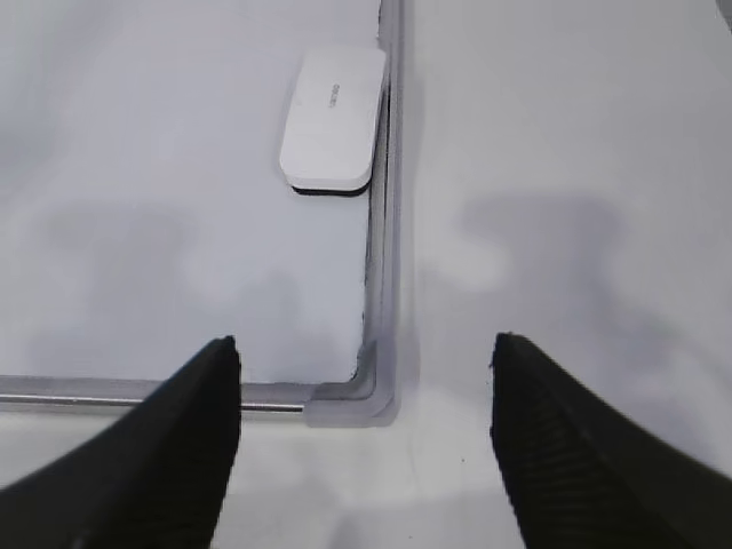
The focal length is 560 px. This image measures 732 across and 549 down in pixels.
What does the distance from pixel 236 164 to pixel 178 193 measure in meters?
0.046

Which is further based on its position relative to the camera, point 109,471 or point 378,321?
point 378,321

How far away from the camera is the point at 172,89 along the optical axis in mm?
464

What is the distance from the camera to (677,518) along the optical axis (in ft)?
0.202

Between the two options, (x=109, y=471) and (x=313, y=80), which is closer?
(x=109, y=471)

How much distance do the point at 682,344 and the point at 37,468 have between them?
369mm

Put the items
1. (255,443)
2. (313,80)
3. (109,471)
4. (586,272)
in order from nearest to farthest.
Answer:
(109,471) < (255,443) < (586,272) < (313,80)

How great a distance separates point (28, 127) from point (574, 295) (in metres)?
0.428

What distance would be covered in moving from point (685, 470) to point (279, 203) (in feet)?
1.123

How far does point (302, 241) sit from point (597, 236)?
19.5cm

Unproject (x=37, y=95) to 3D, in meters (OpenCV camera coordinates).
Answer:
(-0.274, -0.131, 0.468)

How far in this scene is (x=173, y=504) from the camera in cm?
8.3

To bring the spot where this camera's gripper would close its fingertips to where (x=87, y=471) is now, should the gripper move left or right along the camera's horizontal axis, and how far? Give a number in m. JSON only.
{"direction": "left", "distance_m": 0.035}

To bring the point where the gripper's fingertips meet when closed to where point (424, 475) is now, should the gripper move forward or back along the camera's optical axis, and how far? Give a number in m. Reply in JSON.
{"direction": "forward", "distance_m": 0.176}

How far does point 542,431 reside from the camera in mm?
92

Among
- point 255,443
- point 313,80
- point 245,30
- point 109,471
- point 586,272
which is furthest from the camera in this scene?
point 245,30

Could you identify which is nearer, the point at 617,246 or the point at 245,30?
the point at 617,246

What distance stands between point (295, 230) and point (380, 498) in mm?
175

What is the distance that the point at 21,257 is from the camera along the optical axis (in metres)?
0.379

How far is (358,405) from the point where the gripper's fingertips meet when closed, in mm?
186

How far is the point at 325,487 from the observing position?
0.974ft

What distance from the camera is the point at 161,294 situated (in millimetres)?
358

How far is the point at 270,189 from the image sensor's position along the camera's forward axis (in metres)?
0.400

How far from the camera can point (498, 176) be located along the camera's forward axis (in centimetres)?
40.4

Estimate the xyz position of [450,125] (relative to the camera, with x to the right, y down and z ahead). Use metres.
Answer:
(0.063, -0.099, 0.433)

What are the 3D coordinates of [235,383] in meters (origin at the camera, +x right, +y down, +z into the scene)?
(-0.028, 0.027, 0.116)

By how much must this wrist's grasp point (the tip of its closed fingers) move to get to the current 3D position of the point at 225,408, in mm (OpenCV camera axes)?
(-26, 4, -13)
